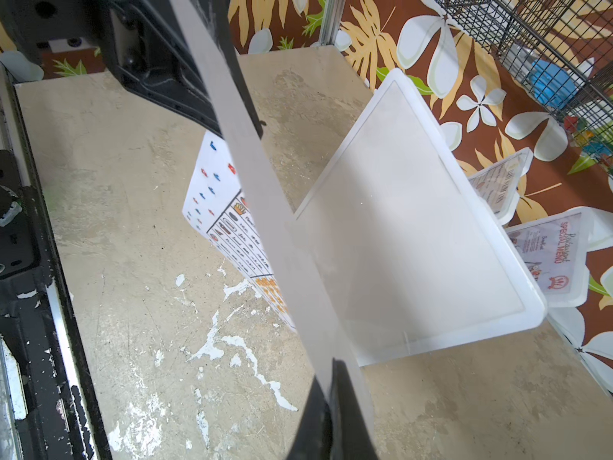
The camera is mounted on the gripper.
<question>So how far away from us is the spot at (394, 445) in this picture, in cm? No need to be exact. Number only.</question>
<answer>36</answer>
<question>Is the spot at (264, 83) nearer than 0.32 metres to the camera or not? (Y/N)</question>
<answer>N.</answer>
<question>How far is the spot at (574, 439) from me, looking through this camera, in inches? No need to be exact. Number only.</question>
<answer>16</answer>
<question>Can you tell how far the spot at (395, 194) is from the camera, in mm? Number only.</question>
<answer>246</answer>
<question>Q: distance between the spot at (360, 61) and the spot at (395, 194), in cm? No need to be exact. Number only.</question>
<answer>65</answer>
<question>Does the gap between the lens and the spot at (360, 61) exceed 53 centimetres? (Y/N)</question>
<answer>Y.</answer>
